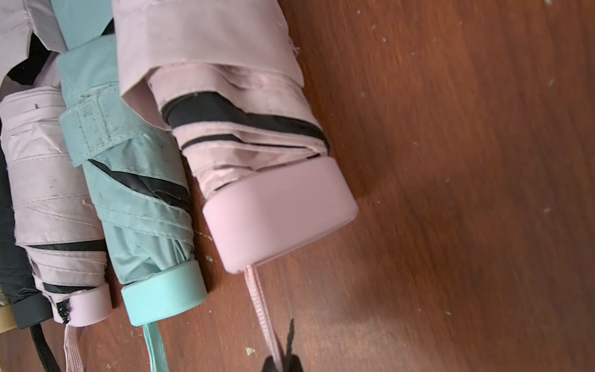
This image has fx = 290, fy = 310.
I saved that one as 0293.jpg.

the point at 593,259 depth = 3.8 inches
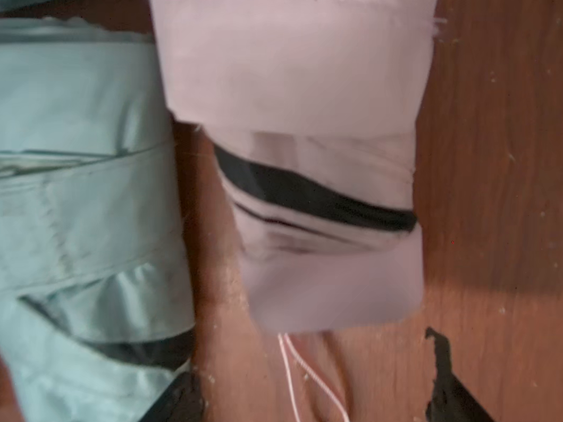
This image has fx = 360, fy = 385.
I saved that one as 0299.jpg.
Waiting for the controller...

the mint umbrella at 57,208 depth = 3.9 inches
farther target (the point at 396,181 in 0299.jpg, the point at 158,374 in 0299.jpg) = The point at 158,374 in 0299.jpg
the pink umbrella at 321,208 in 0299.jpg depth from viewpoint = 3.3 inches
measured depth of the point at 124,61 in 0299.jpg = 3.7 inches
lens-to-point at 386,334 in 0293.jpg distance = 4.9 inches
